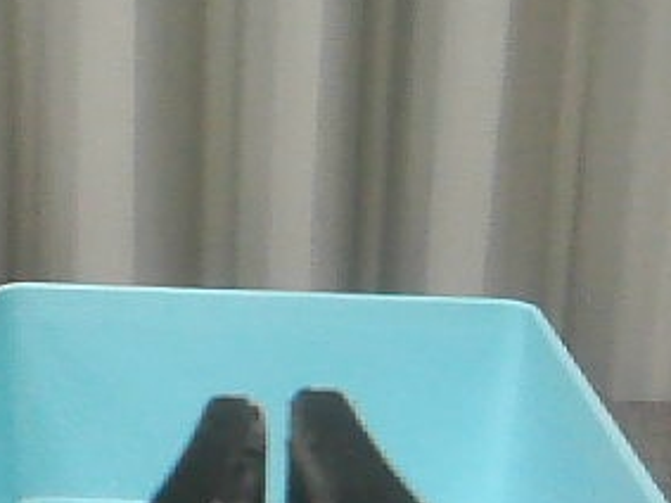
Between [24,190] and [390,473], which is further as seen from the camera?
[24,190]

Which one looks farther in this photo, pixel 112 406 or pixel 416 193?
pixel 416 193

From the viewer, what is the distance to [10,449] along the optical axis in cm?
50.9

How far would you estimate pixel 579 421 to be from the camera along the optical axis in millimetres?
417

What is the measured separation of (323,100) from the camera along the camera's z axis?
2.189ft

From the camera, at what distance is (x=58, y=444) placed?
0.520 metres

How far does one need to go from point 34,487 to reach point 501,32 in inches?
13.77

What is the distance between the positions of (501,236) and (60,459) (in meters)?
0.297

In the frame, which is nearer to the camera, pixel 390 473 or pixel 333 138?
pixel 390 473

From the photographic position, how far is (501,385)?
0.518 meters

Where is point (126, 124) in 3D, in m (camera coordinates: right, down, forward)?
(-0.120, -0.073, 0.662)

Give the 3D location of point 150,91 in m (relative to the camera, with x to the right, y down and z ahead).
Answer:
(-0.106, -0.092, 0.662)

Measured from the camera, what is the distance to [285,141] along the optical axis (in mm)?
681

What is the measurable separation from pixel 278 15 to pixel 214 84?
0.059 meters

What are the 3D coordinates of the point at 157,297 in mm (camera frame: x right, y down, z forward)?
(-78, 20, 506)

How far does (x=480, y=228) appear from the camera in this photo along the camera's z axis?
68.8cm

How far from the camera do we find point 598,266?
2.354 ft

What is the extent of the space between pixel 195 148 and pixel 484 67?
0.177 m

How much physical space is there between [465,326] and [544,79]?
226 millimetres

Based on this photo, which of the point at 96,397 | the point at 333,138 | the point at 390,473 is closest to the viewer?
the point at 390,473

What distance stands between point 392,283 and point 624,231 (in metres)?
0.141

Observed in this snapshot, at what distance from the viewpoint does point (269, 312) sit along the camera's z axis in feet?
1.672

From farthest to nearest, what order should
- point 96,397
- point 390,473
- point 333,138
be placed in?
point 333,138 → point 96,397 → point 390,473
